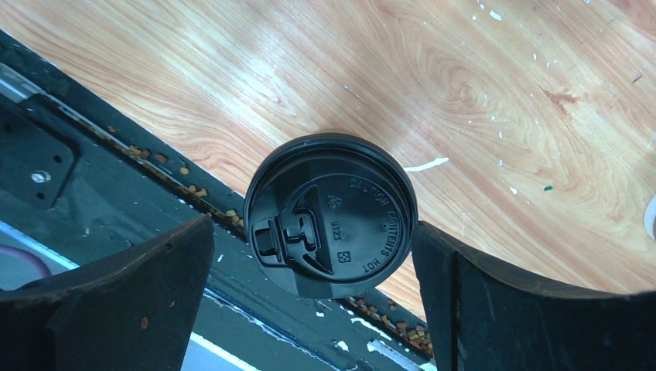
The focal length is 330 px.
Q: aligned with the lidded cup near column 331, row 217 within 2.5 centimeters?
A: Yes.
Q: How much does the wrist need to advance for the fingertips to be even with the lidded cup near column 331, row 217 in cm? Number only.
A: 0.8
